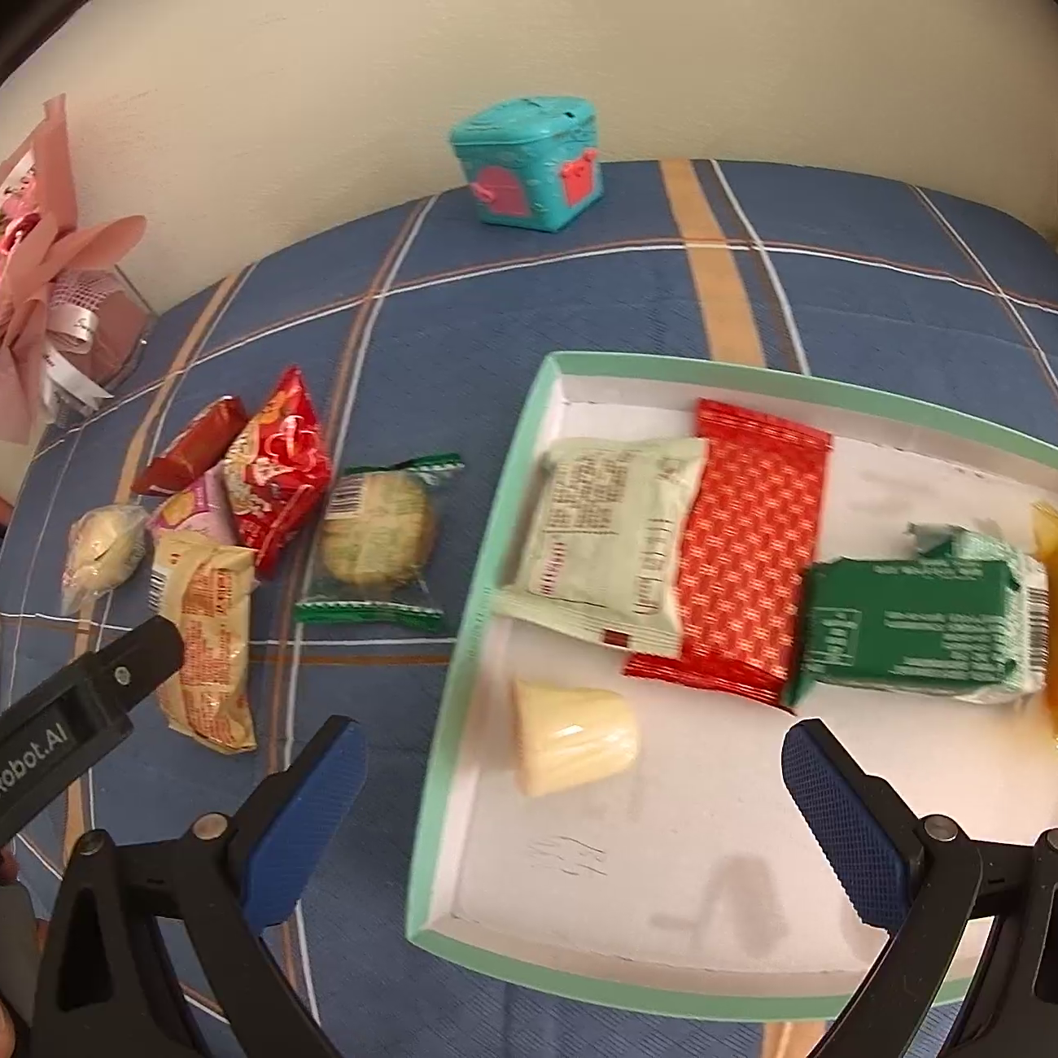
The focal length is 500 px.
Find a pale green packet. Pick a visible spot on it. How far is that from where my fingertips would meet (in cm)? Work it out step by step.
Where the fingertips would meet: at (574, 712), depth: about 12.9 cm
Pale green packet: at (611, 542), depth: about 16.5 cm
Ahead = object depth - fingertip depth = 16.5 - 12.9 = 3.6 cm
Right of the fingertips: about 1.2 cm
Down from the fingertips: about -4.7 cm
Total distance = sqrt(ahead^2 + right^2 + down^2) = sqrt(3.6^2 + 1.2^2 + (-4.7)^2) = 6.0 cm
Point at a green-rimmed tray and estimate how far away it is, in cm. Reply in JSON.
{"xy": [725, 990], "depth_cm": 12.4}
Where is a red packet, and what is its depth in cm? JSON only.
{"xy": [749, 562], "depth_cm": 16.9}
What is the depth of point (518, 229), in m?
0.28
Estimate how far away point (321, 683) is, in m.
0.19
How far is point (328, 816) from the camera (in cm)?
8.1
